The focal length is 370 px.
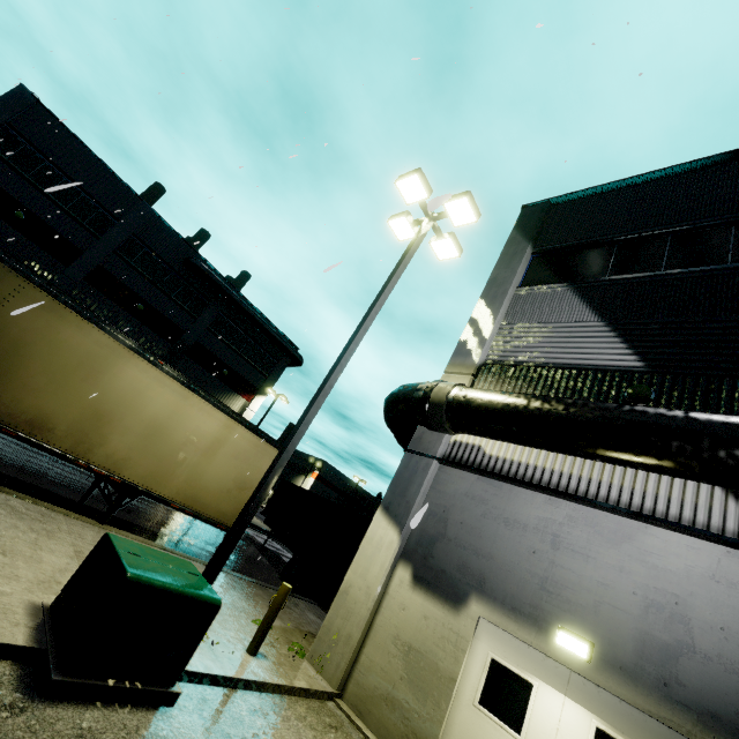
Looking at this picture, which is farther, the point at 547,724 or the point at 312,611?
the point at 312,611

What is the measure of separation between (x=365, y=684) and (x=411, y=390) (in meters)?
5.83

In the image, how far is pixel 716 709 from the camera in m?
4.58

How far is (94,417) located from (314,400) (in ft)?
17.1

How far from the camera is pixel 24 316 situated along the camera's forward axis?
289 inches

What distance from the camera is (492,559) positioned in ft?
23.1

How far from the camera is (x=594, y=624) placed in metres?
5.69

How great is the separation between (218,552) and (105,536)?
1.66m

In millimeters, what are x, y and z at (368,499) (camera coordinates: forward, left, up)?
(72062, 113, -25334)

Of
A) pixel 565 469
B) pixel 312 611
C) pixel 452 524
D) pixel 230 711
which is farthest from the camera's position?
pixel 312 611

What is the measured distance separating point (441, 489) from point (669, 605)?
422 cm

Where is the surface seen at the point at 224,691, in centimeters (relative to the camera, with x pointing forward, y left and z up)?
(532, 209, -463)

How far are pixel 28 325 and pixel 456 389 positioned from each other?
886 cm

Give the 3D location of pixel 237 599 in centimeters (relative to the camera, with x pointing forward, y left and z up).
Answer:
(888, 318, -553)

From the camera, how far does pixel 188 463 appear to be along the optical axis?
9680 millimetres

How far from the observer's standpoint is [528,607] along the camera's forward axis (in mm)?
6273

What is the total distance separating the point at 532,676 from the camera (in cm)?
578

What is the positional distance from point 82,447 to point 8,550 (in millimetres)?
3031

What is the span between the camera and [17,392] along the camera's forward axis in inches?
289

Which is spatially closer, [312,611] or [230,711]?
[230,711]

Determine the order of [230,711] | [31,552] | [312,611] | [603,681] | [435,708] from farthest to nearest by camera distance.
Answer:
[312,611] > [435,708] > [31,552] > [603,681] > [230,711]

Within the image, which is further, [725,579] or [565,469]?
[565,469]

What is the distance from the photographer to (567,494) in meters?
6.75
